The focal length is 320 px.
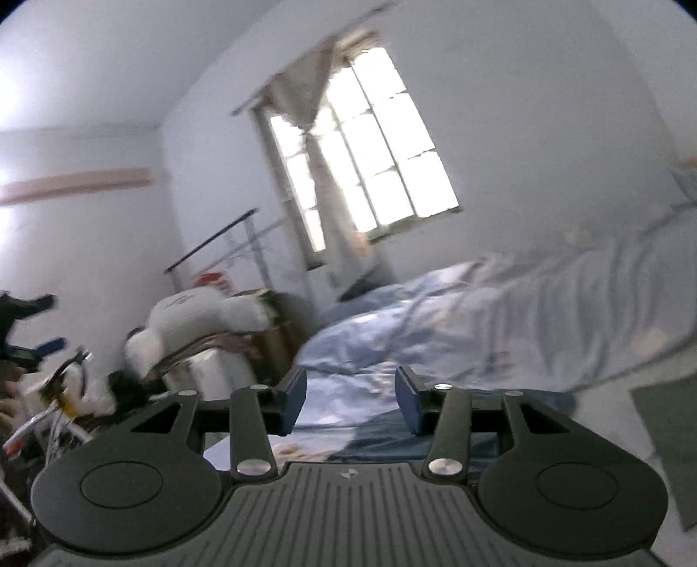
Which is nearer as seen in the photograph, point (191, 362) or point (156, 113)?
point (191, 362)

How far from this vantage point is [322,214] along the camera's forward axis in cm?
158.1

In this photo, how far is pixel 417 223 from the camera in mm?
1501

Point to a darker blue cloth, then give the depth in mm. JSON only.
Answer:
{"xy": [392, 438], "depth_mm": 662}

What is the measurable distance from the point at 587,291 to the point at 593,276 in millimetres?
58

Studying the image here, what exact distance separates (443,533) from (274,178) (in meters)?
1.98

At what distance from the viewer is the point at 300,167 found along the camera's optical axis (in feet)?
5.95

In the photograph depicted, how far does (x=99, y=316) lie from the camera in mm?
1671

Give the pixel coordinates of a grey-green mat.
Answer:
(667, 441)

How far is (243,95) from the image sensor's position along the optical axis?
5.871ft

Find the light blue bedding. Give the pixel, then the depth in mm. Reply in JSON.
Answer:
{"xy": [479, 323], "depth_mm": 936}

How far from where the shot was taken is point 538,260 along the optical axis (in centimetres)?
101.9

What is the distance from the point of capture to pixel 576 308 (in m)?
0.75

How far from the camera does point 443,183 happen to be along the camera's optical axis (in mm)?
1465

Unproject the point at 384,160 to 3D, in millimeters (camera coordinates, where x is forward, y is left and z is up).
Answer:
(1593, -187, 697)

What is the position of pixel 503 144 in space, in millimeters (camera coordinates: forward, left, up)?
(1190, -676, 653)

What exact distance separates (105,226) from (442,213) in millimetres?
2248

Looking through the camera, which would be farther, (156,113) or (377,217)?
(156,113)

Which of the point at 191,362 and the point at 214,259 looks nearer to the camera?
the point at 191,362

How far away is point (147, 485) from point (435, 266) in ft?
4.96
